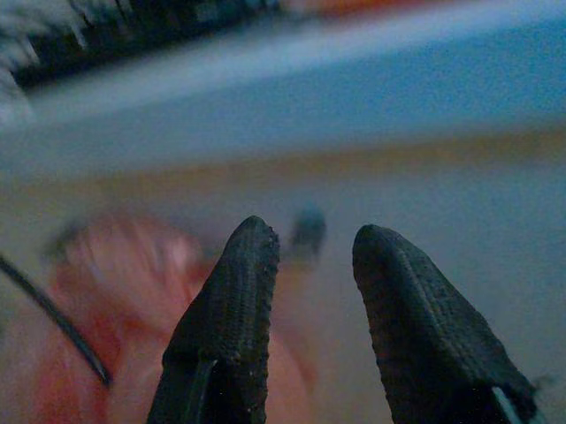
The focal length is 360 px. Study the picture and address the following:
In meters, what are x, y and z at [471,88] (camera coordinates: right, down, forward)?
(0.067, -0.047, 0.130)

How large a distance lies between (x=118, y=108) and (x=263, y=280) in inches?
5.78

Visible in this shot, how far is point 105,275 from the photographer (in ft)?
0.689

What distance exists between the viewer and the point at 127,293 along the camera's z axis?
205 mm

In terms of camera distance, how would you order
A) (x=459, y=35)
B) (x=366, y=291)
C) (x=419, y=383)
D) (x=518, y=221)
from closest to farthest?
(x=419, y=383) → (x=366, y=291) → (x=459, y=35) → (x=518, y=221)

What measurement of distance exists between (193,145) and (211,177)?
22mm

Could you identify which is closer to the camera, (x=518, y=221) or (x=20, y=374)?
(x=518, y=221)

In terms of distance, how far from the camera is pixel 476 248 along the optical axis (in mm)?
182

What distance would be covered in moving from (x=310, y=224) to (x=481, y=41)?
4.38 inches

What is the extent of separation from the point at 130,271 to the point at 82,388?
98mm

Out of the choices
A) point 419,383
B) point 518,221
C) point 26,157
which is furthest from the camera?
point 26,157

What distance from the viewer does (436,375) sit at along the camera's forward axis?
58mm

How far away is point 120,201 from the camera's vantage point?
0.221 meters

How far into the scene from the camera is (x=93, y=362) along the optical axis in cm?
23.3

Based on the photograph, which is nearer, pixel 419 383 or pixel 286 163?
pixel 419 383

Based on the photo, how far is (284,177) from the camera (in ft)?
0.587

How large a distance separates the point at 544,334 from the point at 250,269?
0.210 meters

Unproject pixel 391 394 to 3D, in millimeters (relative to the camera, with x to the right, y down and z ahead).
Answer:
(22, 37, 74)

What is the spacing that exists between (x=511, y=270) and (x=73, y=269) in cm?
25.3

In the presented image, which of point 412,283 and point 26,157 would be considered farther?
point 26,157

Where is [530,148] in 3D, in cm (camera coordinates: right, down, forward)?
(9.6, -2.7, 14.0)

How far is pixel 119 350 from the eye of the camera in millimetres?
214

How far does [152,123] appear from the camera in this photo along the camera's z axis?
0.580ft
